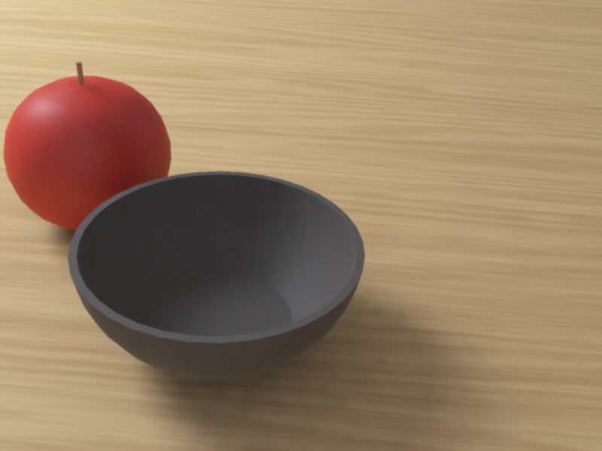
Of the spot at (287, 150) and the bowl at (216, 271), the shallower in depth is the bowl at (216, 271).
The spot at (326, 240) is at a depth of 11.3 inches.
The z-distance from the camera to the spot at (34, 243) is 12.7 inches.
How much farther the spot at (542, 319) is than the spot at (20, 414) from the camera: 2.3 inches.
The vector from the spot at (542, 319) to the spot at (573, 416) has a length of 2.1 inches.
From the lens, the spot at (573, 416) is about 9.9 inches away.
